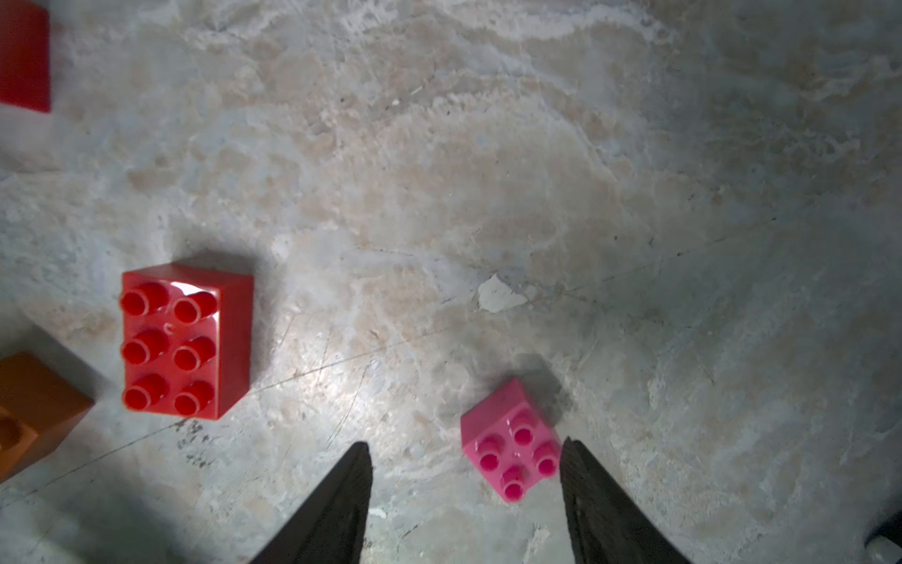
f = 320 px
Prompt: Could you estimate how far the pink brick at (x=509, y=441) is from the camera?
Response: ~4.8 in.

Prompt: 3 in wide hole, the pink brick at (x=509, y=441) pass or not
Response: Yes.

